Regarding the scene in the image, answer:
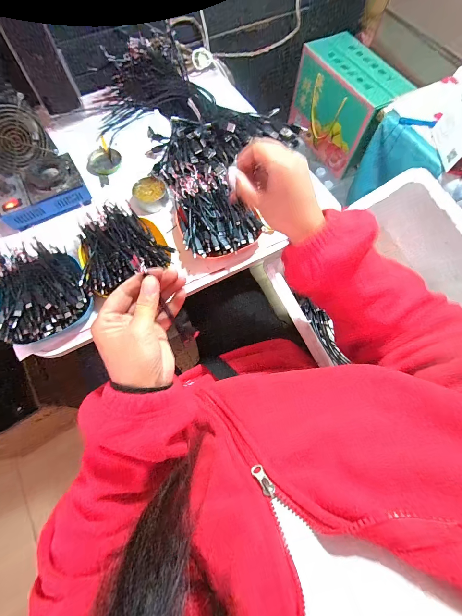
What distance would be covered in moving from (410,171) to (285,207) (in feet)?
1.187

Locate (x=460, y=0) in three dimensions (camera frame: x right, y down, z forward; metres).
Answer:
(0.484, -0.649, 0.568)

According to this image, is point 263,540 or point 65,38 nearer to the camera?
point 263,540

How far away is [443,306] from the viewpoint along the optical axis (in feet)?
1.006

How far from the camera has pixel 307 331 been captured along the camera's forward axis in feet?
1.709

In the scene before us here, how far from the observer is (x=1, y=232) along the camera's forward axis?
490 millimetres

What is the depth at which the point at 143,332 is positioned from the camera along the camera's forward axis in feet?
0.846

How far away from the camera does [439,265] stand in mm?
577

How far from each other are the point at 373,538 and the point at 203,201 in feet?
1.498

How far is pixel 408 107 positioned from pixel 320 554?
875 mm

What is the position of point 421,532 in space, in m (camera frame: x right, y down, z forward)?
(0.109, 0.129, 0.154)

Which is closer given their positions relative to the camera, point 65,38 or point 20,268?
point 20,268

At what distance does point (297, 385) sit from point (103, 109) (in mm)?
724

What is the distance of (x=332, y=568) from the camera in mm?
176

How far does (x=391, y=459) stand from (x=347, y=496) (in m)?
0.046

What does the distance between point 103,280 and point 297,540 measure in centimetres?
37.7

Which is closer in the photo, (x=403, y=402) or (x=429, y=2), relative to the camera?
(x=403, y=402)

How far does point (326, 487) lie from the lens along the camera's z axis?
209mm

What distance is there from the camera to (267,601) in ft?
0.524

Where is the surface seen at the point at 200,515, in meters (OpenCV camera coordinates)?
(-0.024, 0.163, 0.211)

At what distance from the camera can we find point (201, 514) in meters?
0.212

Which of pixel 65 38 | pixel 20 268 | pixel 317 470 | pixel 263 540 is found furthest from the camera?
pixel 65 38

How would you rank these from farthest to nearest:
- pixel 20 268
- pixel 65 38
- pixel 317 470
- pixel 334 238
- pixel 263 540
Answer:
pixel 65 38 → pixel 20 268 → pixel 334 238 → pixel 317 470 → pixel 263 540
